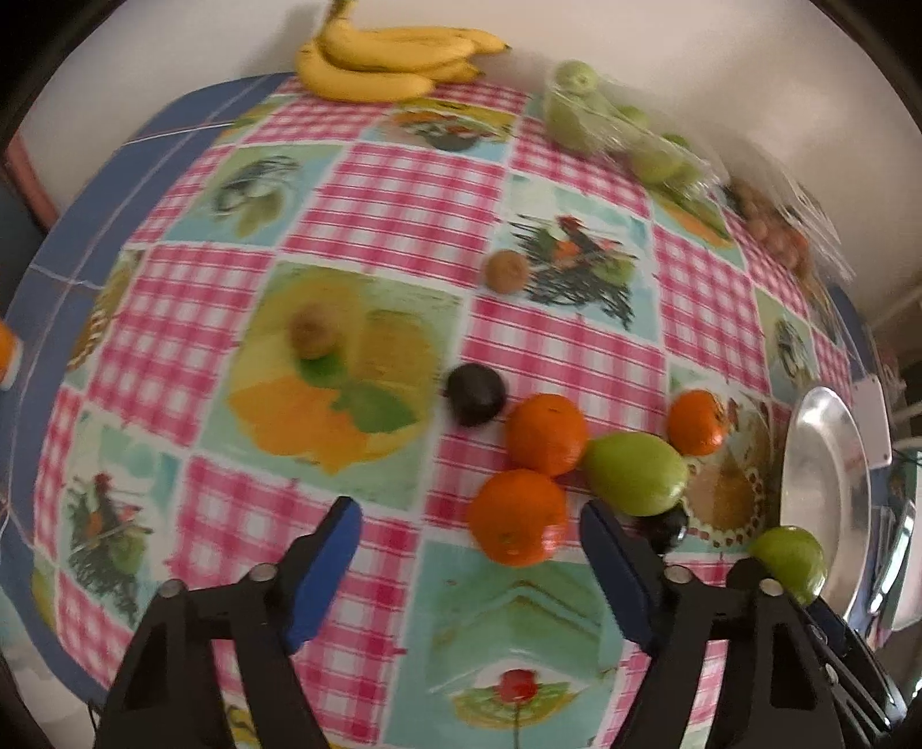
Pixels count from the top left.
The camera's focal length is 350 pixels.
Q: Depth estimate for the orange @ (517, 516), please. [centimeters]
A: 12.1 centimeters
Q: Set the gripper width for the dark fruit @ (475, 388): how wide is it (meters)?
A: 0.026 meters
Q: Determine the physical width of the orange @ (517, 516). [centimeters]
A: 3.8 centimeters
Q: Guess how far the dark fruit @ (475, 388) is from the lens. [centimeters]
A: 14.8 centimeters
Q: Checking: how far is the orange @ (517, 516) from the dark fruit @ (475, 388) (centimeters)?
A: 5.6 centimeters
